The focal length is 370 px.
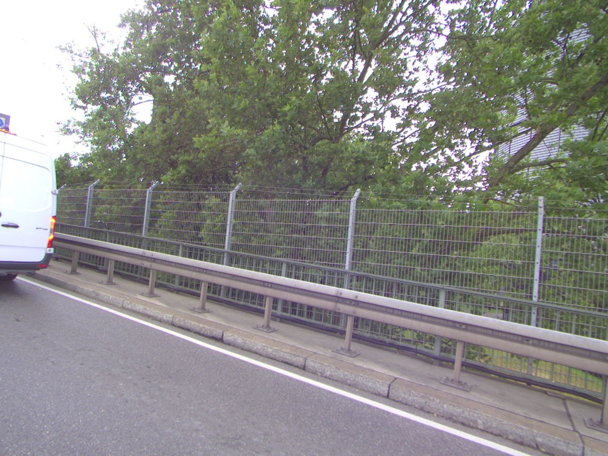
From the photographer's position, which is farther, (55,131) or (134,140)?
(55,131)

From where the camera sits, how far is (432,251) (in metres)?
6.38

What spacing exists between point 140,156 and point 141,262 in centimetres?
647

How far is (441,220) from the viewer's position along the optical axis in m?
5.73

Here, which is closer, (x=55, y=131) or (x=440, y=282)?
(x=440, y=282)

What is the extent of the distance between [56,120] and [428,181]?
1974 centimetres

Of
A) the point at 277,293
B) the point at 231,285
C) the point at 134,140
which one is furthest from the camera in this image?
the point at 134,140

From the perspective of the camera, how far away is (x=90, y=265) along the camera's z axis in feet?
29.3

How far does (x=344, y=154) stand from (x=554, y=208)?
3505 millimetres

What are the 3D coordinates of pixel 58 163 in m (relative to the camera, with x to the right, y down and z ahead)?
(-4.24, -1.07, 6.35)

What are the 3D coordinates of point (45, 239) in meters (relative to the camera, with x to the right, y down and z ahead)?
(-4.34, 0.18, 6.14)

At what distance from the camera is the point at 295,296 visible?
525 cm

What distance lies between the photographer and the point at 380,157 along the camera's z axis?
7061 millimetres

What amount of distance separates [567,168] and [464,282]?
3.56 metres

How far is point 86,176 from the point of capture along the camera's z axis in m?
15.6

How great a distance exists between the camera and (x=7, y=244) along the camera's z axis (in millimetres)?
5650

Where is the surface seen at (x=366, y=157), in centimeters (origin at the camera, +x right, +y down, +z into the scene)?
(120, -131, 731)

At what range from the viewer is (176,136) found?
1246 centimetres

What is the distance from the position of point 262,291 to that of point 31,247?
3895mm

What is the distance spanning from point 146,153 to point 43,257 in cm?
787

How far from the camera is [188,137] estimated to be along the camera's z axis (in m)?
11.9

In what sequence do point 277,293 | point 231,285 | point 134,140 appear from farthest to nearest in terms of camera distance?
point 134,140 > point 231,285 > point 277,293
